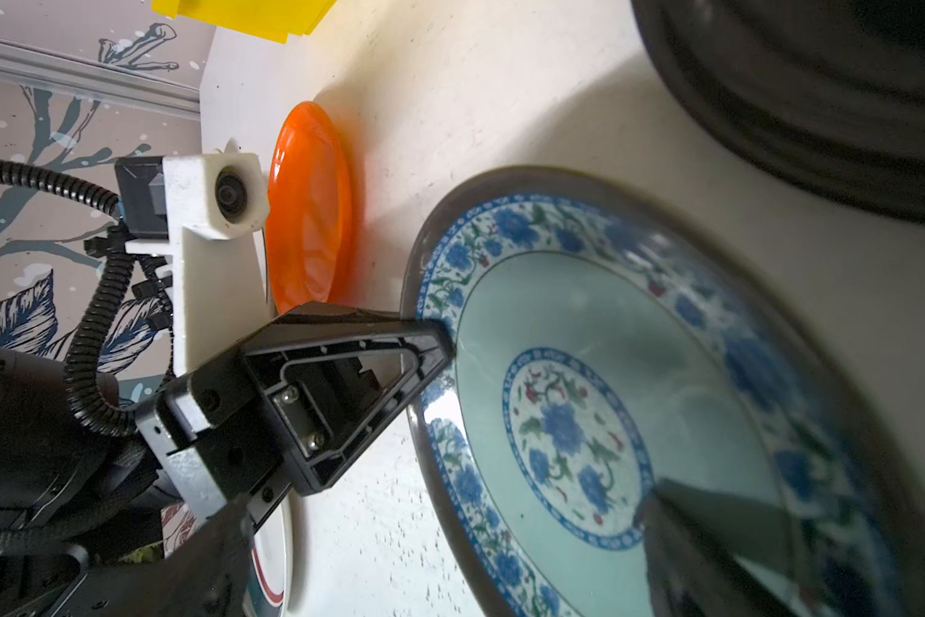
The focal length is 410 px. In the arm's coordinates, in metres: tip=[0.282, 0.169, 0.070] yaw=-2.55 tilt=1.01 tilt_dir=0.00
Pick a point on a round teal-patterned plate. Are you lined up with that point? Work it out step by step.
Round teal-patterned plate: pixel (625, 432)
Going straight down, the gripper lands at: (570, 472)
Gap right in the image ≈ 0.019 m
Gap up in the image ≈ 0.016 m
Image right, in the arm's axes = (cos(yaw), sin(yaw)) = (cos(-2.55), sin(-2.55)) = (-0.830, -0.558)
Image up, in the arm's axes = (-sin(yaw), cos(yaw)) = (0.558, -0.830)
Move = gap right · image right + gap up · image up = 0.019 · (-0.830, -0.558) + 0.016 · (0.558, -0.830) = (-0.007, -0.024) m
Target = tip + move = (0.282, 0.169) + (-0.007, -0.024) = (0.275, 0.145) m
Distance to move = √((-0.007)² + (-0.024)²) = 0.025 m
Lined up (within 0.02 m)? 0.025 ≥ 0.02, so no
